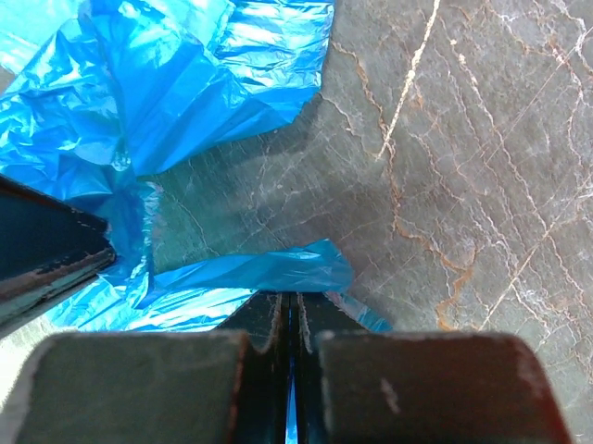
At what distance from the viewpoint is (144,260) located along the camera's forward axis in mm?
101

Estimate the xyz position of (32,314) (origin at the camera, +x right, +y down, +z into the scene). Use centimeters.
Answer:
(-5.7, 2.0, 7.8)

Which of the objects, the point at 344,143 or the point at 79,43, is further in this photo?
the point at 344,143

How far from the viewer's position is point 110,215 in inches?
3.73

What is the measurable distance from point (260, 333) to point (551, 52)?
15.4cm

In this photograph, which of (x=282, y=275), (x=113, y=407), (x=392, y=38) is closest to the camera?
(x=113, y=407)

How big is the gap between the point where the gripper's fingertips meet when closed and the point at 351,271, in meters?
0.027

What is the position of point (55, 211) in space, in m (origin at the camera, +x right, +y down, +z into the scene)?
(-0.056, -0.003, 0.085)

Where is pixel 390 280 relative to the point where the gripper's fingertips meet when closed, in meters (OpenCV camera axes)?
(0.043, 0.007, 0.005)

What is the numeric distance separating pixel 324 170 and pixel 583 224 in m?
0.110

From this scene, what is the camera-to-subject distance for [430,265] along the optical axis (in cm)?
15.3

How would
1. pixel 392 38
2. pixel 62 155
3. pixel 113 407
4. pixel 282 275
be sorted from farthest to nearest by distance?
1. pixel 392 38
2. pixel 282 275
3. pixel 62 155
4. pixel 113 407

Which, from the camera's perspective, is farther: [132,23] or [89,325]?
[89,325]

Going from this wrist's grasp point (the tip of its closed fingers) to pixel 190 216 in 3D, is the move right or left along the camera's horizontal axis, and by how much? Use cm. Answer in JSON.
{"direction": "left", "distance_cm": 4.2}

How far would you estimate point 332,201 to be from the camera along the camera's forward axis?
150 mm

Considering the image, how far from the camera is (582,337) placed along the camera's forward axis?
0.516ft

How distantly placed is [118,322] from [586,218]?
20.0 cm

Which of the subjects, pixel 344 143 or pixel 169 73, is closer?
pixel 169 73

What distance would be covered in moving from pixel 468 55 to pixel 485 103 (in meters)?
0.020

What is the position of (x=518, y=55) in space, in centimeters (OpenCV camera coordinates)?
(8.8, -6.6, 14.1)

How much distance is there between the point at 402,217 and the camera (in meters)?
0.151

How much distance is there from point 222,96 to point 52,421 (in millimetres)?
95

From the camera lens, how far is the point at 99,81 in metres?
0.092

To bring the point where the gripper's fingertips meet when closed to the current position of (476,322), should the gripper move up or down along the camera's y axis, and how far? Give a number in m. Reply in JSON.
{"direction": "down", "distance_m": 0.026}

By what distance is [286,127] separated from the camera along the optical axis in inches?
5.75

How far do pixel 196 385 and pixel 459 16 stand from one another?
0.160 metres

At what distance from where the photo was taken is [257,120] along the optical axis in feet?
0.426
